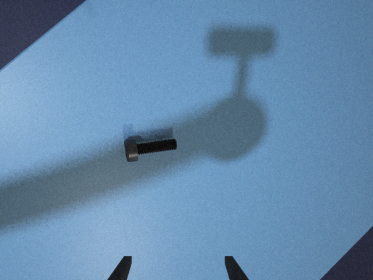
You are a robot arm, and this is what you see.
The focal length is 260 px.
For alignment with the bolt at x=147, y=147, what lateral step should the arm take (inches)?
1.6 inches to the left.
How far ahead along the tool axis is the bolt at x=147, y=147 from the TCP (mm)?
Around 176 millimetres.
